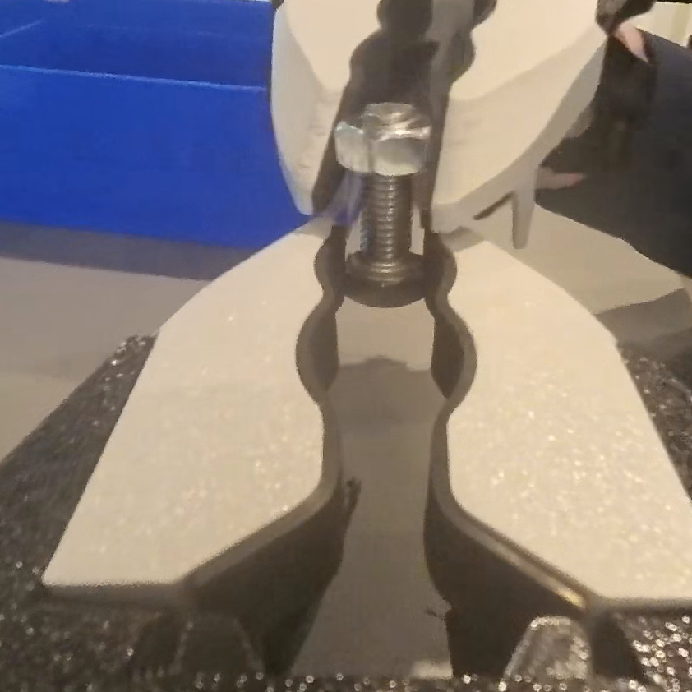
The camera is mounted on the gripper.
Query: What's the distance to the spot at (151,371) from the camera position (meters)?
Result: 0.091 m
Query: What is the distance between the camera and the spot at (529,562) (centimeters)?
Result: 6.8 cm
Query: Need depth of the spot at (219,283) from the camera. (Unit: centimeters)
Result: 10.7 cm
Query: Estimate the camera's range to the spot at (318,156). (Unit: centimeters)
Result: 11.8 cm
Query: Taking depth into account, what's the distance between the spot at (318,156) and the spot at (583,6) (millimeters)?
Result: 66 mm
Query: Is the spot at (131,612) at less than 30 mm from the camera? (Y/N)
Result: N
